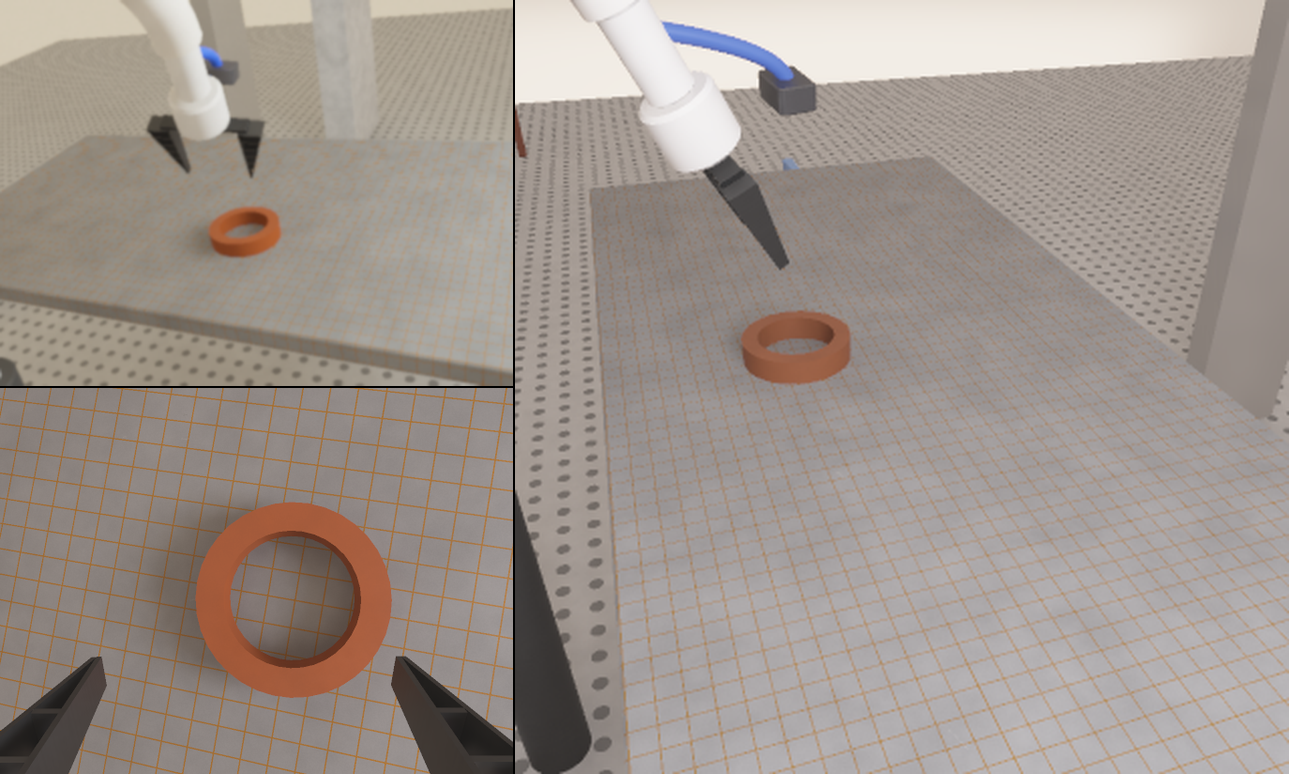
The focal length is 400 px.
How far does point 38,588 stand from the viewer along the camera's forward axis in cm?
26.1

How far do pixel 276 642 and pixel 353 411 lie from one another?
0.492 feet

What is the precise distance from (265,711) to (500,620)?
0.15 m

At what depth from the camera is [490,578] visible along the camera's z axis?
0.766 feet

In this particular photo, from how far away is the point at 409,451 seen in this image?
239mm

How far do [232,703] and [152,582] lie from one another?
9.2 cm

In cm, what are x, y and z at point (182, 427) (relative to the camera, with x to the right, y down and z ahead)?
(-4.8, -9.9, 25.3)

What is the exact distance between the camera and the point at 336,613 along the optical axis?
0.793 feet

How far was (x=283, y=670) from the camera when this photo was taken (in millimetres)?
220

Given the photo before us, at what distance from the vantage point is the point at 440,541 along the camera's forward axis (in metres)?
0.24

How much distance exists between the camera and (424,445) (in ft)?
0.78

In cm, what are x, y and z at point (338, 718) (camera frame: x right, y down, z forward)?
(4.9, 8.2, 24.1)

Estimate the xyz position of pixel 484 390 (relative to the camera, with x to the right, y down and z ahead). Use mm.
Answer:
(135, -113, 235)

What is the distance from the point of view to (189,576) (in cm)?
25.1

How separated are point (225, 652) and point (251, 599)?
0.129 ft

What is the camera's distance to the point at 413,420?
0.24m

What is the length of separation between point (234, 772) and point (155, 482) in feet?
0.62
